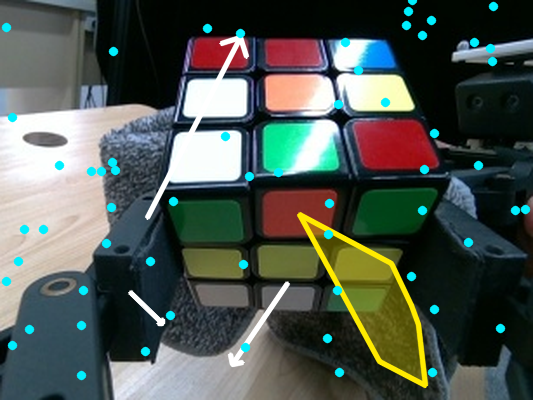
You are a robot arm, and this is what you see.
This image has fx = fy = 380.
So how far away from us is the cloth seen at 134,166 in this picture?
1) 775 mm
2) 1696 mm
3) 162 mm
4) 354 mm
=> 3
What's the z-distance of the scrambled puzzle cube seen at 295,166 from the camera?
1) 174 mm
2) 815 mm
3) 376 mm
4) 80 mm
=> 4
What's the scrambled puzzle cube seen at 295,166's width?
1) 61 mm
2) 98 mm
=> 1
